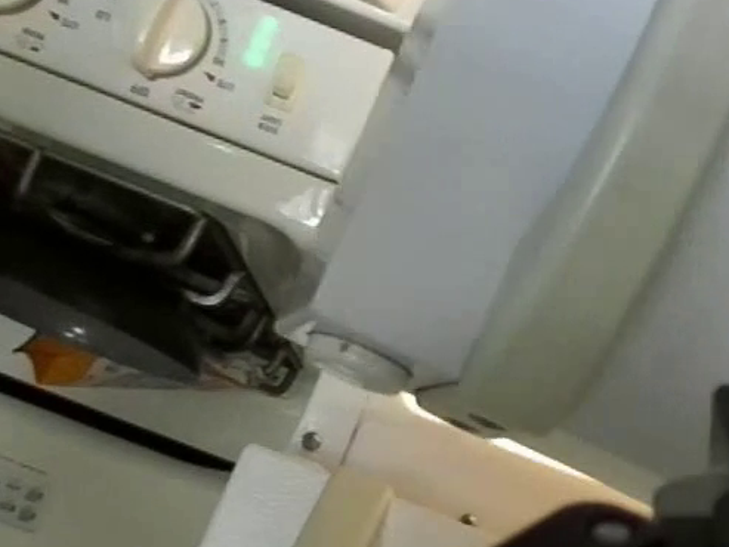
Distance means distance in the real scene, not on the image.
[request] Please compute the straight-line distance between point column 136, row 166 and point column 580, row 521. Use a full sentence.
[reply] The distance from point column 136, row 166 to point column 580, row 521 is 52.9 centimetres.
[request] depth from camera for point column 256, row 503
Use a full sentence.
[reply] Point column 256, row 503 is at a depth of 46.2 centimetres.
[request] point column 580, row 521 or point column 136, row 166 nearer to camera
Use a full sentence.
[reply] Between point column 580, row 521 and point column 136, row 166, the one more in the foreground is point column 580, row 521.
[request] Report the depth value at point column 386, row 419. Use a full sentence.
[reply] The distance between the lens and point column 386, row 419 is 46.9 centimetres.
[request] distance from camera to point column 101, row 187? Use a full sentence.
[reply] Point column 101, row 187 lies at roughly 70.7 centimetres from the camera.
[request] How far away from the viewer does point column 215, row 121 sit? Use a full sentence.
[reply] The camera's distance to point column 215, row 121 comes out to 60.9 centimetres.
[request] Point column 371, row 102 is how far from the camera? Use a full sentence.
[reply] From where the picture was taken, point column 371, row 102 is about 59.2 centimetres away.
